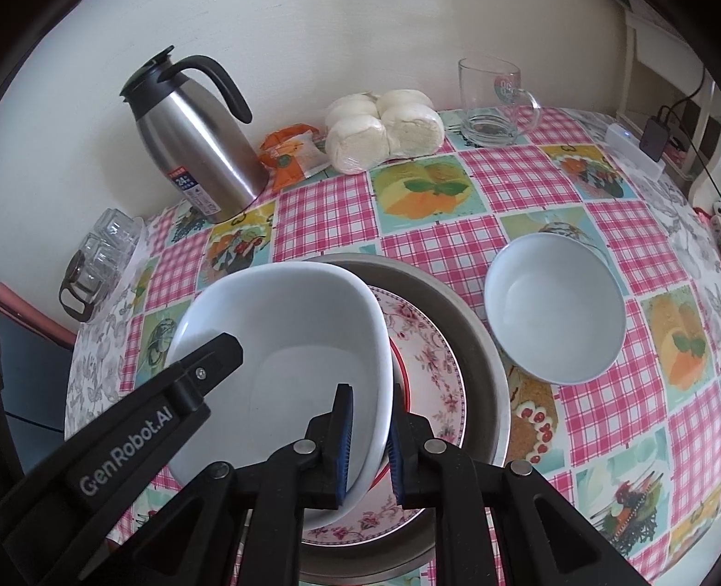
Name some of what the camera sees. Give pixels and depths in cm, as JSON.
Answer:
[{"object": "floral plate", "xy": [427, 357], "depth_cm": 18.0}, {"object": "smaller round white bowl", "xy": [556, 311], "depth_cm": 18.0}, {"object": "wide metal pan", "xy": [477, 357], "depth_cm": 15.7}, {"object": "large white squarish bowl", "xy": [284, 343], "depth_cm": 15.8}]

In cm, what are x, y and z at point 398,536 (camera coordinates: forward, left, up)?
(11.5, -2.2, -13.7)

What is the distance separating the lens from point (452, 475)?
0.06 metres

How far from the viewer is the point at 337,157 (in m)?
0.32

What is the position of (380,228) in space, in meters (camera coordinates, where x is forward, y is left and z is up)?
(0.292, -0.021, 0.068)

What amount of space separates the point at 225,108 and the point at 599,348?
486mm

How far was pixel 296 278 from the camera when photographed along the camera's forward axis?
4.89 inches

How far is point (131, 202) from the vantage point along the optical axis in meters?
0.48

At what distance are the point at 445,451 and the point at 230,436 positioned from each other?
12.0 centimetres

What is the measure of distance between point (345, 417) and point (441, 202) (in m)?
0.26

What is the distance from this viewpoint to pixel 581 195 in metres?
0.25

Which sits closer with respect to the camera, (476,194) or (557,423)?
(557,423)

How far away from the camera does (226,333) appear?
0.417 feet

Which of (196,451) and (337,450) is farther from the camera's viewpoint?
(196,451)

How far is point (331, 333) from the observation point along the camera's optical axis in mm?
141

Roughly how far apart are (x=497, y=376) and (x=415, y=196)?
0.718ft

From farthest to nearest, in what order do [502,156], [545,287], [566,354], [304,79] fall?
[304,79] > [502,156] > [545,287] > [566,354]

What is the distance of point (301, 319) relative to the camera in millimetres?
142
